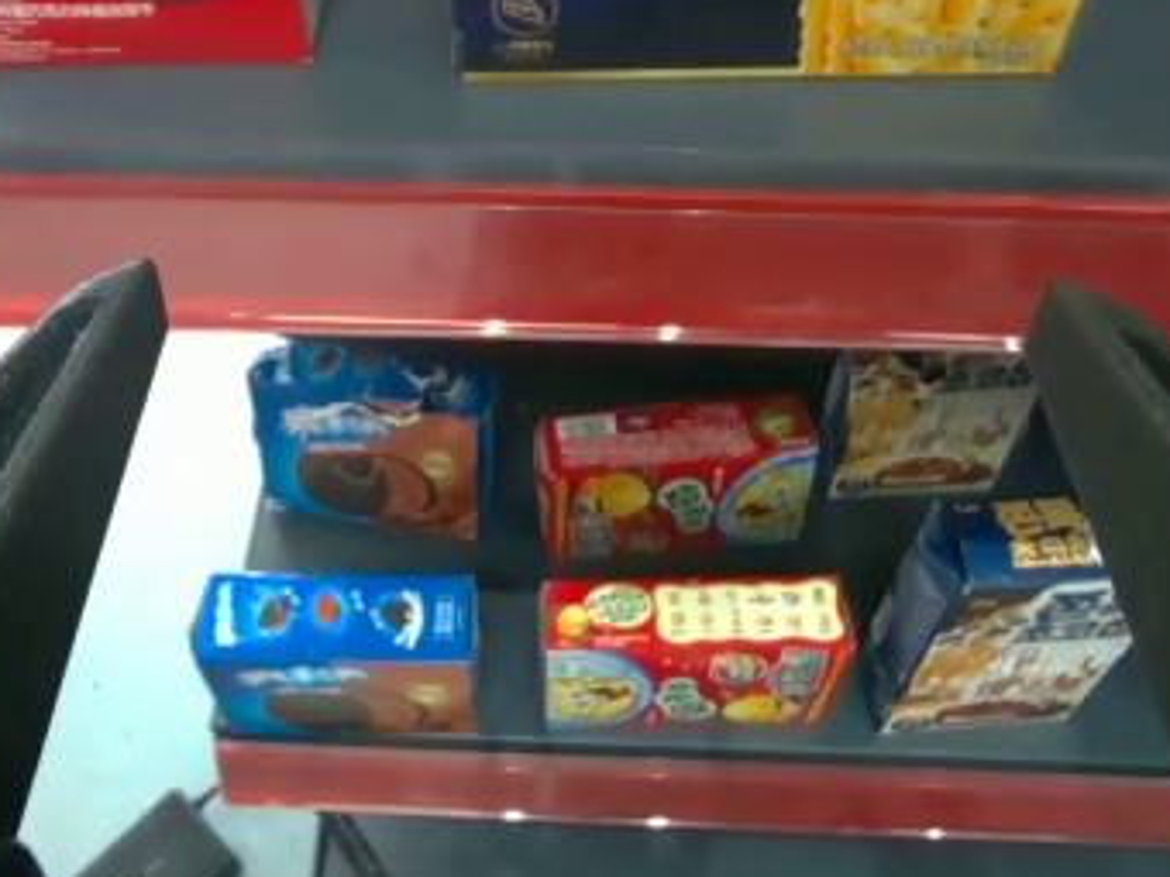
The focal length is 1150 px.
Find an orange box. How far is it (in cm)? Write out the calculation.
Location: (669, 651)
Opposite edges: (546, 655), (855, 650)
Size in the image = √((855 − 546)² + (655 − 650)²) = 309 px
Actual size ≈ 14.8 cm
Depth = focal length × actual size / size in the image = 1150 × 14.8 / 309 = 55.1 cm
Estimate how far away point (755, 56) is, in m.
0.30
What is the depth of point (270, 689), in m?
0.56
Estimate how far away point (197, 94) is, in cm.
30.1
